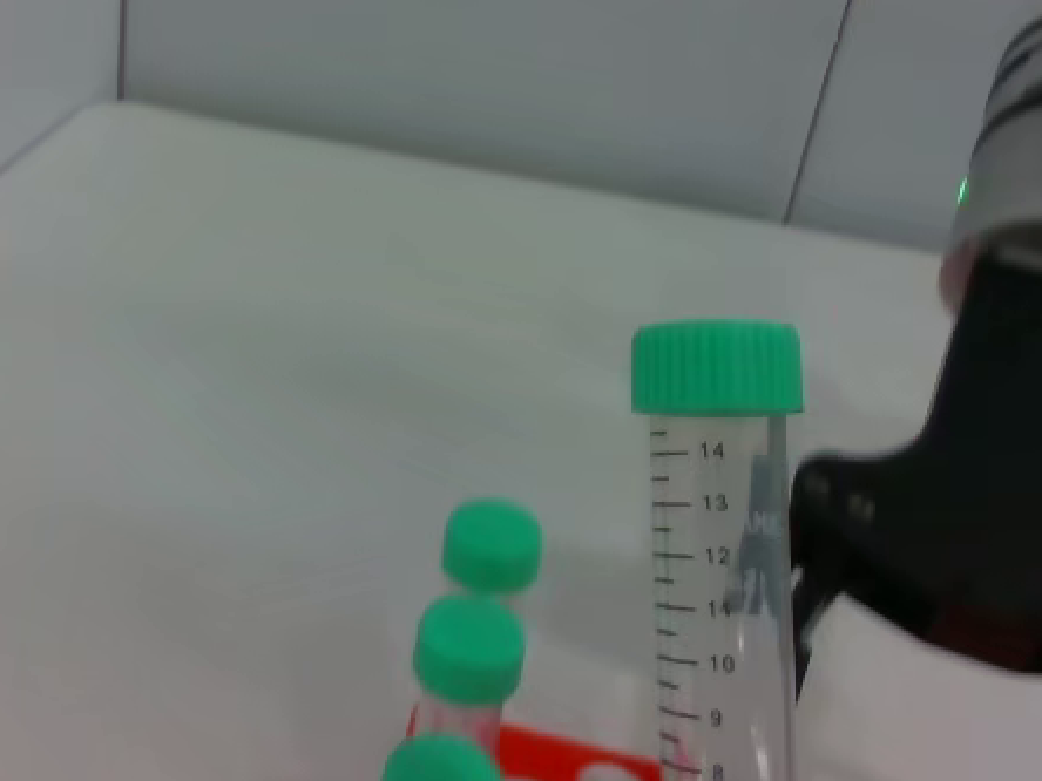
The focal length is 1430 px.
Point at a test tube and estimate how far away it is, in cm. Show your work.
Position in the image: (468, 655)
Opposite edges: (414, 661), (518, 682)
Span in pixels = √((518 − 414)² + (682 − 661)²) = 106 px
True span ≈ 2.0 cm
Depth = focal length × true span ÷ span in pixels = 1430 × 2.0 ÷ 106 = 27.0 cm
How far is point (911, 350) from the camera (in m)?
0.66
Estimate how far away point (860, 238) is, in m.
0.77
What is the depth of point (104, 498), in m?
0.48
